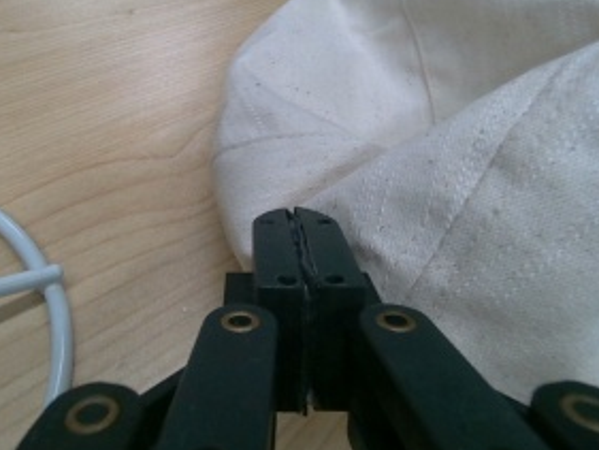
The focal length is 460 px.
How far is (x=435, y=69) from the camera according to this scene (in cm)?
18.9

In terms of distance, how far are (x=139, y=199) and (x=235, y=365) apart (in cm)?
10.8

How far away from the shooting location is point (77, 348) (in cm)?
12.2

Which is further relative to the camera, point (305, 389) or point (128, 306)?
point (128, 306)

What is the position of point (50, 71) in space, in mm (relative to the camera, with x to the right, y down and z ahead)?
(-107, -66, 185)

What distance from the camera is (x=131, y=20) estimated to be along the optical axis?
0.713 feet

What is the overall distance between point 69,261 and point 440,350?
0.376 ft

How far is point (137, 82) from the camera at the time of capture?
0.191 metres

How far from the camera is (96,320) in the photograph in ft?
0.418

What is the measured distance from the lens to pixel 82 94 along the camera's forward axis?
18.0 centimetres

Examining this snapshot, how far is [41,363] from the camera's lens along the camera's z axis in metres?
0.117

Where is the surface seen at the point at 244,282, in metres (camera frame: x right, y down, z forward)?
(-0.011, 0.012, 0.092)

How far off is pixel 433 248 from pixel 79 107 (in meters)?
0.146

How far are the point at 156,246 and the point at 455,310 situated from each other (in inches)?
3.56

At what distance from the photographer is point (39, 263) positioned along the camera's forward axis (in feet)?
0.422

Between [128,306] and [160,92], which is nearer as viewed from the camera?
[128,306]

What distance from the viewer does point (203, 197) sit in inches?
6.37

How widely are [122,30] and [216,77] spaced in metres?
0.056

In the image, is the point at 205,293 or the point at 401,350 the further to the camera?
the point at 205,293

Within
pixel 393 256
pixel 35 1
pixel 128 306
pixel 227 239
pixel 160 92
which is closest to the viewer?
pixel 393 256

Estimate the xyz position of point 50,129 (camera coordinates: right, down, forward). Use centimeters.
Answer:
(-9.6, -3.7, 16.6)

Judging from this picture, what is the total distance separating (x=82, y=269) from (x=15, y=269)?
0.064 feet

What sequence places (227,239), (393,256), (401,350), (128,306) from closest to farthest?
(401,350), (393,256), (128,306), (227,239)
